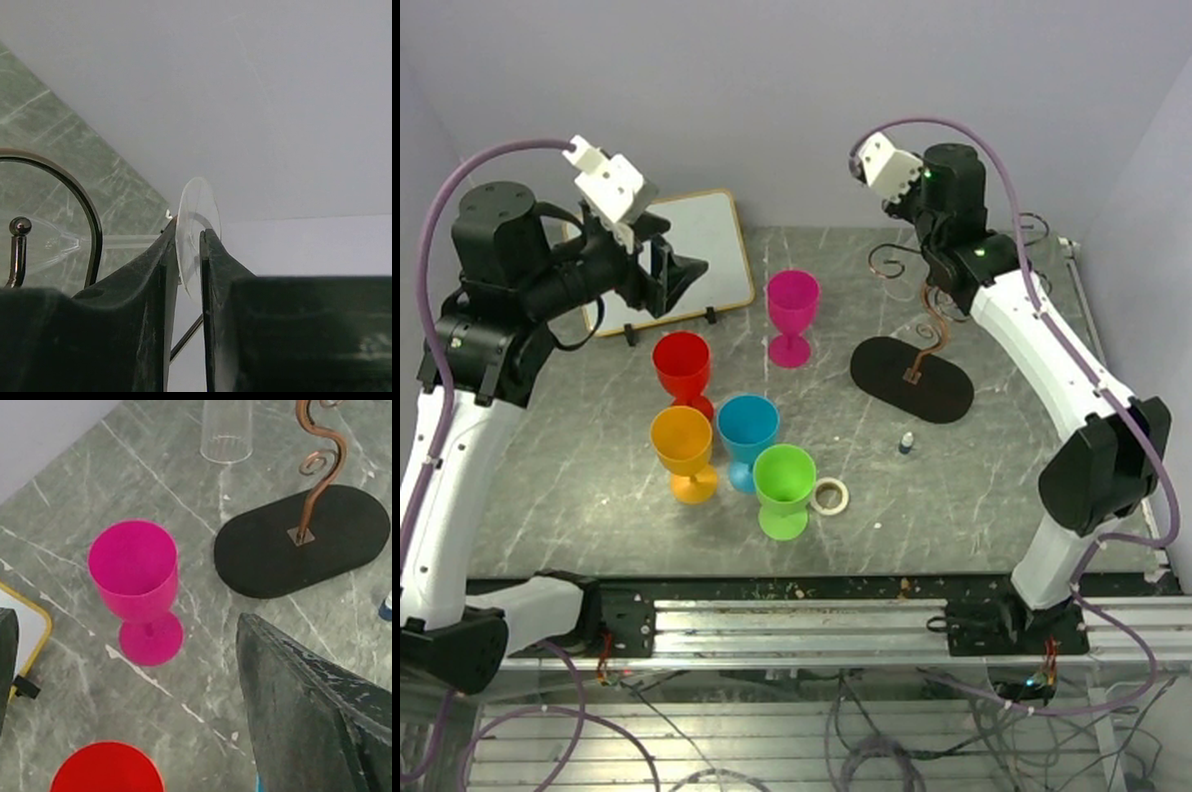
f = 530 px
| more distant of pixel (35, 426) / pixel (270, 677) | Pixel (35, 426). |
| more distant of pixel (373, 650) / pixel (59, 515) | Pixel (59, 515). |
| depth to pixel (47, 590) | 65 centimetres. |
| depth at pixel (44, 403) | 69 centimetres. |
